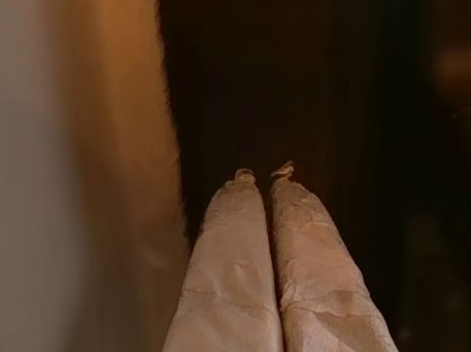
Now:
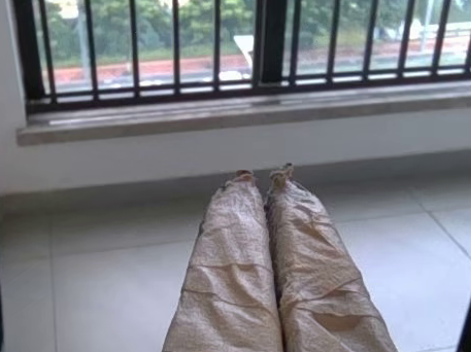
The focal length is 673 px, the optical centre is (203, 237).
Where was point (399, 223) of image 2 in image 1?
out of view
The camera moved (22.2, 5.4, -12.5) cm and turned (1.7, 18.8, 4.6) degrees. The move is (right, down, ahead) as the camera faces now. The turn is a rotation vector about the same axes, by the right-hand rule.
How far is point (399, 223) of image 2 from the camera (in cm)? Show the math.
In image 1: out of view, so can't triangulate
Depth by eye ~ 217.6 cm
